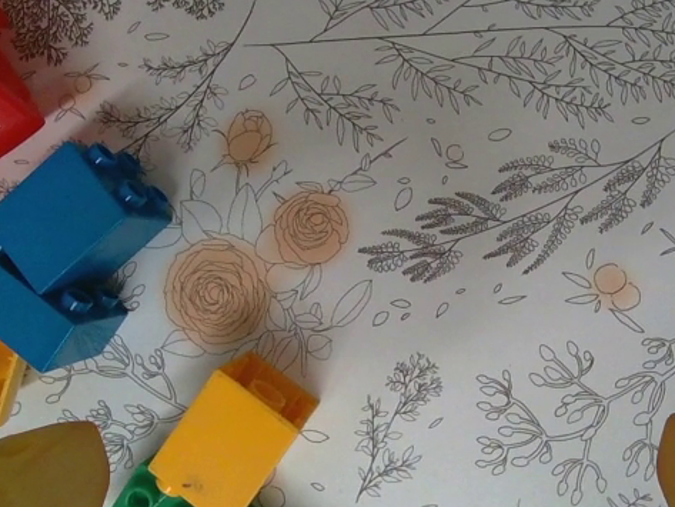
**Sweeping the orange-yellow brick located at (250, 412) farther from the blue brick located at (82, 213): fingers go on which side of the orange-yellow brick located at (250, 412), left or right, in the camera view?**
left

**To help someone find the blue brick located at (82, 213), should I tell them to look left of the orange-yellow brick located at (250, 412) in the image?**
yes

